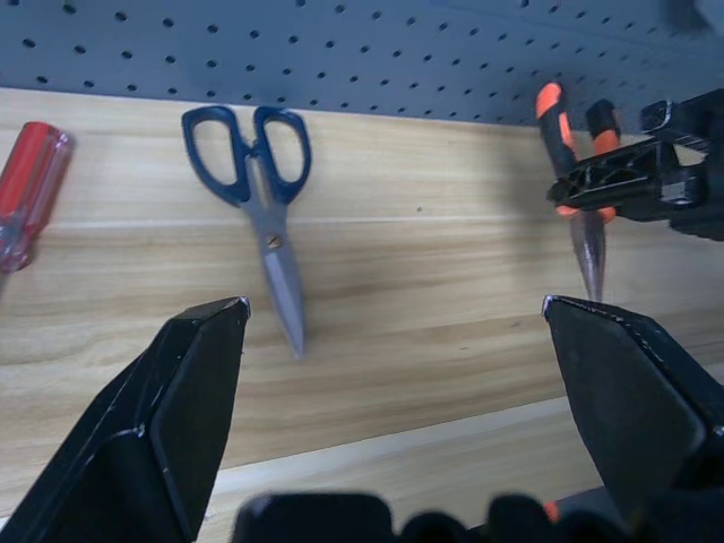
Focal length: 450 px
What distance is the surface at (669, 155) from the camera at? [inches]
In this image, the depth of the surface at (669, 155) is roughly 8.6 inches.

What's the depth of the surface at (303, 345) in this frame? [inches]
The camera depth at the surface at (303, 345) is 9.7 inches.

am i right that the surface at (631, 378) is further from camera than the surface at (665, 169)
No.

